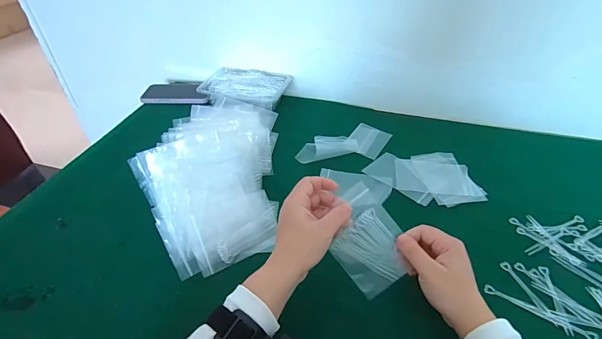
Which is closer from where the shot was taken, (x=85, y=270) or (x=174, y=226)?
(x=174, y=226)

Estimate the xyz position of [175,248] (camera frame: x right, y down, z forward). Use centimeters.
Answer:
(-16.1, 10.1, 43.0)

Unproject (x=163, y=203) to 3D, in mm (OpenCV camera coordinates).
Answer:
(-180, 45, 439)

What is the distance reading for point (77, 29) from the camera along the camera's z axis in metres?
0.86

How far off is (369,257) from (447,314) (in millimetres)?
97

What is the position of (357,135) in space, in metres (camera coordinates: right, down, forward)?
(0.109, -0.065, 0.653)

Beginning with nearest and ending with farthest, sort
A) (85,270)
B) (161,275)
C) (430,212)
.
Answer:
(430,212) → (85,270) → (161,275)

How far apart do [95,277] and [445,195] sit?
2.101 ft

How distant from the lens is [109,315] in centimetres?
67.0

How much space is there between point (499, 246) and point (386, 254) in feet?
0.58

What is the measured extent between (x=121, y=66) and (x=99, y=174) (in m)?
0.52

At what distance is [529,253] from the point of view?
17.73 inches

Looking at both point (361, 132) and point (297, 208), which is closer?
point (297, 208)

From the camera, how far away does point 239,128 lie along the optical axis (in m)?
0.56

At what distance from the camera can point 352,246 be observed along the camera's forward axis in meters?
0.39

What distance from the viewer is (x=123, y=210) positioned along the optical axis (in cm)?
65.0

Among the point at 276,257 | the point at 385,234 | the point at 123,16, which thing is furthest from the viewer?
the point at 123,16

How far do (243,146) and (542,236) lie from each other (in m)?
0.45

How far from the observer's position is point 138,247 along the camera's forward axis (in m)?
0.70

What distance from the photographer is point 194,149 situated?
0.50 metres

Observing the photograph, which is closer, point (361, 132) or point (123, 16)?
point (361, 132)

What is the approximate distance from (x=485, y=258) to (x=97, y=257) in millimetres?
649

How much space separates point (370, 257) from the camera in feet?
1.30
